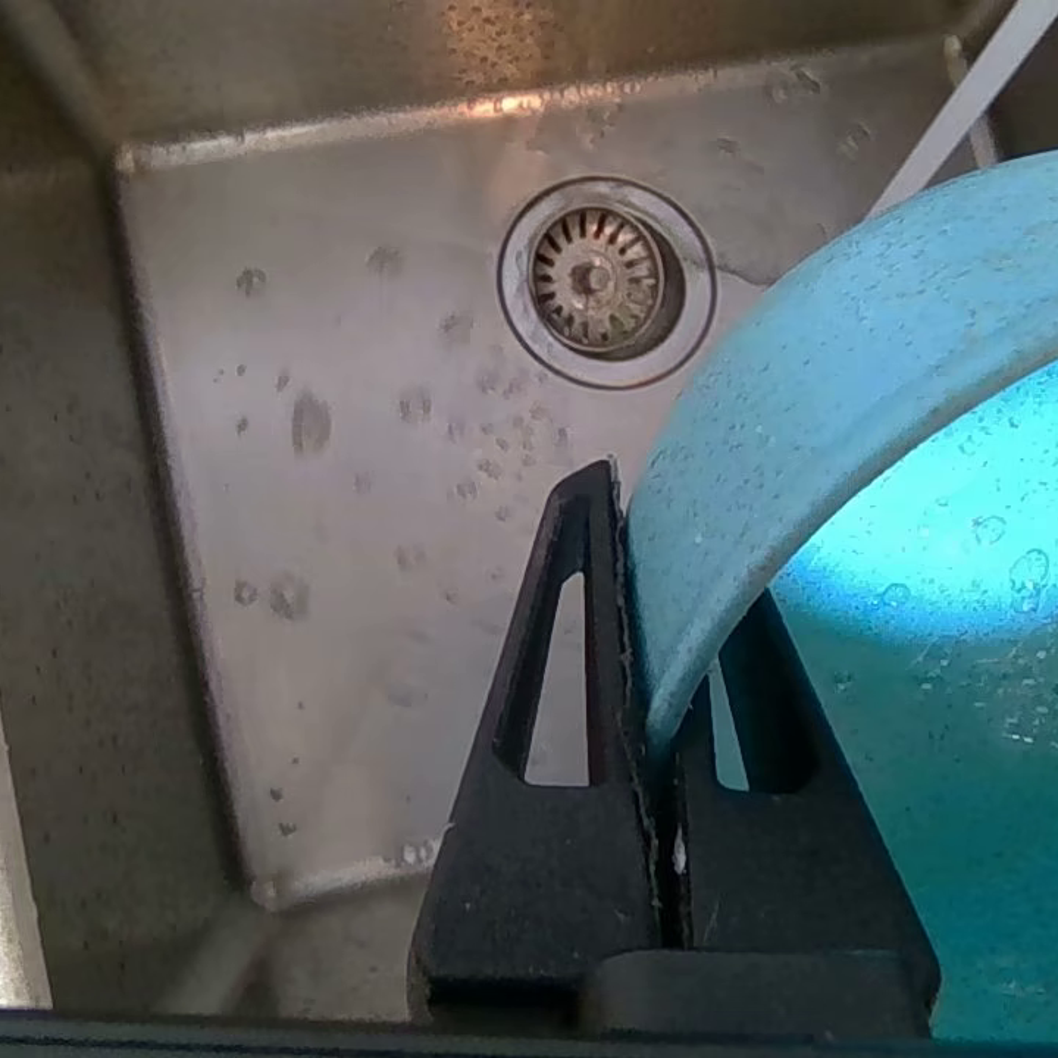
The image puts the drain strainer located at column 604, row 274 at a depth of fifty-two centimetres.
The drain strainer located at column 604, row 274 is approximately twelve centimetres in width.
